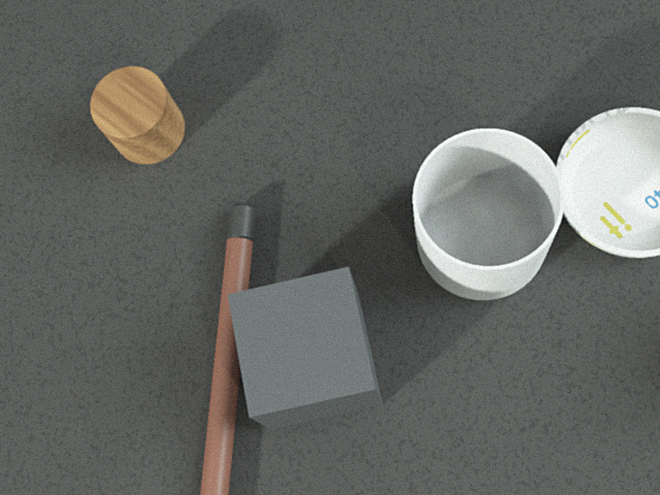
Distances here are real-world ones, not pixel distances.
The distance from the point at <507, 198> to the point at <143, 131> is 134 mm.
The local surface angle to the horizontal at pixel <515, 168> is 89 deg.
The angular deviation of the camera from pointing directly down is 17 deg.
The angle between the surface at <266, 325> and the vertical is 90 deg.
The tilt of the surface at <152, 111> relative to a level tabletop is 0 deg.
